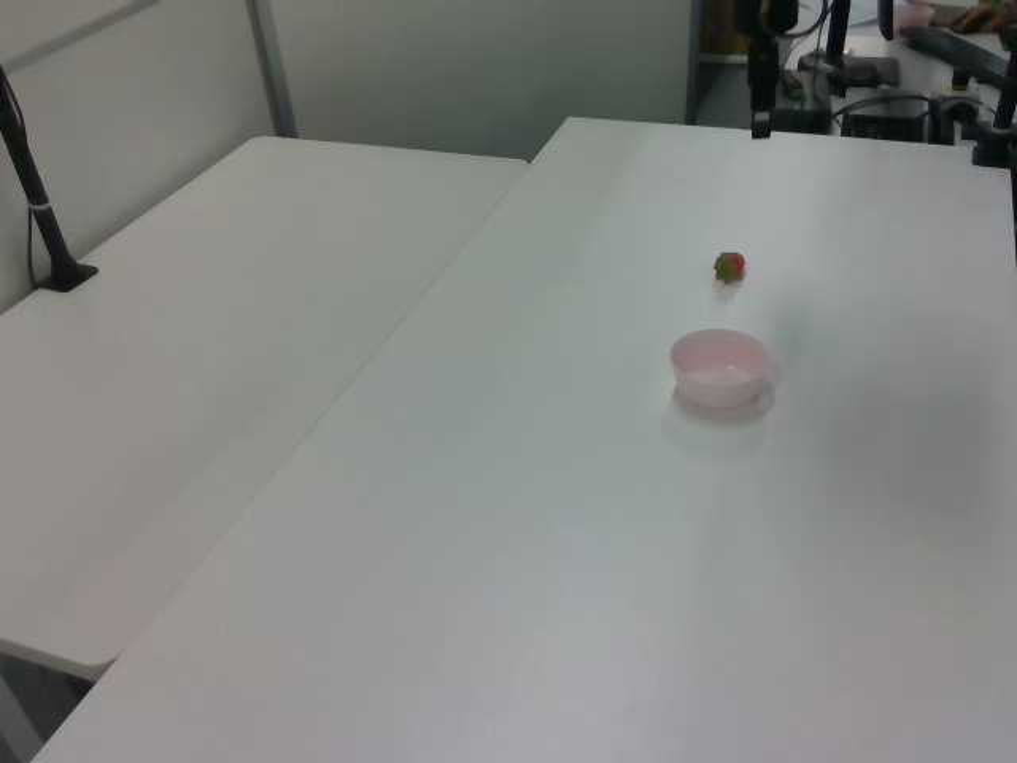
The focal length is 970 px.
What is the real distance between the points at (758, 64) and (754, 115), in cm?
6.9
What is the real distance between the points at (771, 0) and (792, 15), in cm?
3.3
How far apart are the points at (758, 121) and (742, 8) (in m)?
0.12
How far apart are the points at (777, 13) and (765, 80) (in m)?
0.07
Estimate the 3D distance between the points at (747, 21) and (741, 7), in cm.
1.7
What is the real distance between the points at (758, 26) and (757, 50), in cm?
2.6
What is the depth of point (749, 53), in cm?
111.2
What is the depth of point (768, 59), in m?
1.06
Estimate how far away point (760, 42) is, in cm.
108.3
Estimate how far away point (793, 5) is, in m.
1.07
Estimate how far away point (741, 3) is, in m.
1.07
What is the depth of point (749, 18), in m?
1.07
